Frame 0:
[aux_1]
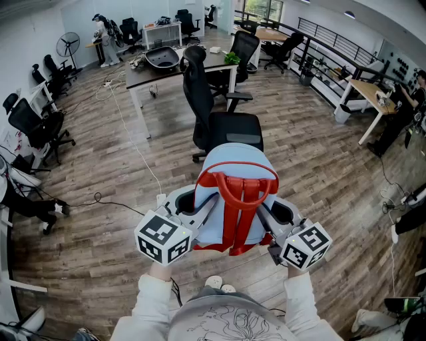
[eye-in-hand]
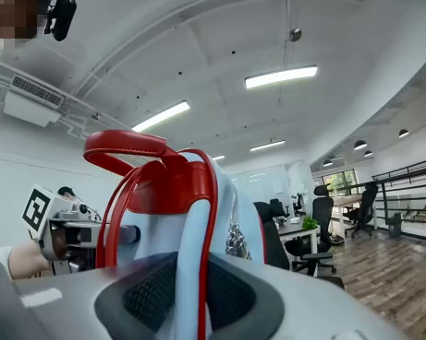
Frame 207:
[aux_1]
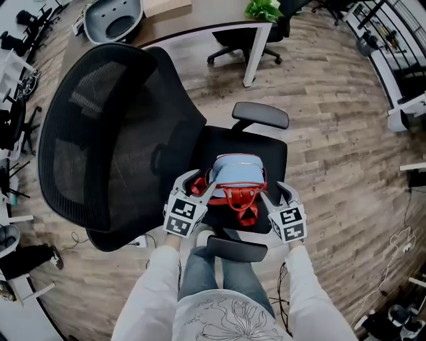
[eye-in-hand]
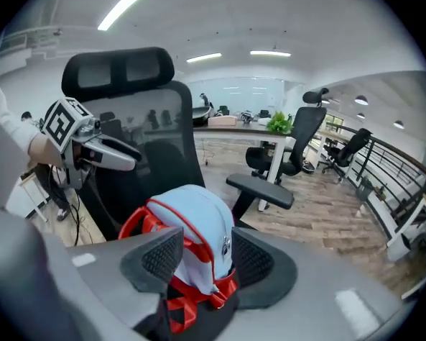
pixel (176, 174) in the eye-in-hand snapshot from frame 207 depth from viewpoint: 0.41 meters.
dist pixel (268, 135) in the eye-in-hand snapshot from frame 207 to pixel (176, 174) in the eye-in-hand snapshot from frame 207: 0.63 meters.
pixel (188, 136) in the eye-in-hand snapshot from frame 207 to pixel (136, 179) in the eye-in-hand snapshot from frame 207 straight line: 0.25 meters.
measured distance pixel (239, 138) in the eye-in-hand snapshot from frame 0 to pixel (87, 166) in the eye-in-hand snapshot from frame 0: 5.22 meters.
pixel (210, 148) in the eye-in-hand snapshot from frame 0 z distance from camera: 5.98 meters.
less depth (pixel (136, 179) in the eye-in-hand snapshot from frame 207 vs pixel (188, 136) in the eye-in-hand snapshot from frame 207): Pixel (136, 179) in the eye-in-hand snapshot from frame 207.
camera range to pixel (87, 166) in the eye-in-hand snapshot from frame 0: 2.52 meters.
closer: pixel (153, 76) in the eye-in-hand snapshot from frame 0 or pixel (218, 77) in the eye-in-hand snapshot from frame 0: Pixel (153, 76) in the eye-in-hand snapshot from frame 0.
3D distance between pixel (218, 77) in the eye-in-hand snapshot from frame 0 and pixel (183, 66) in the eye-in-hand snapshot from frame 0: 0.81 meters.
